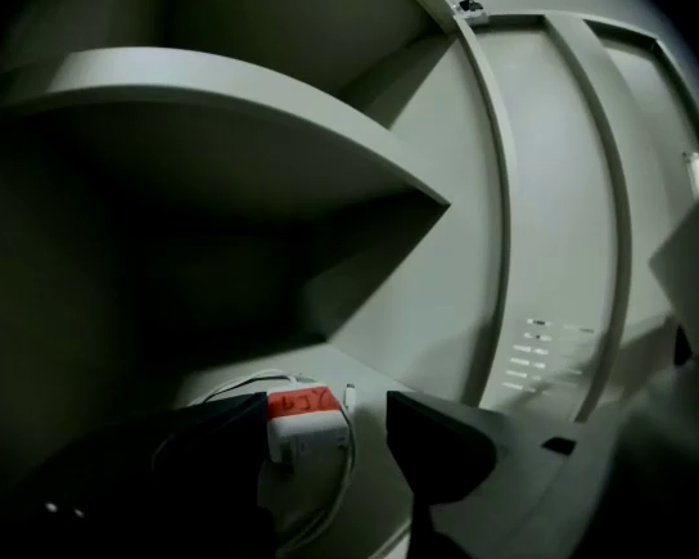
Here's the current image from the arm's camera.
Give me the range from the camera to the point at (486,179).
14.1 cm
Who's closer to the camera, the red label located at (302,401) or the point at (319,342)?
The red label located at (302,401)
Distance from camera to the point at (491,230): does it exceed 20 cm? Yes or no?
No
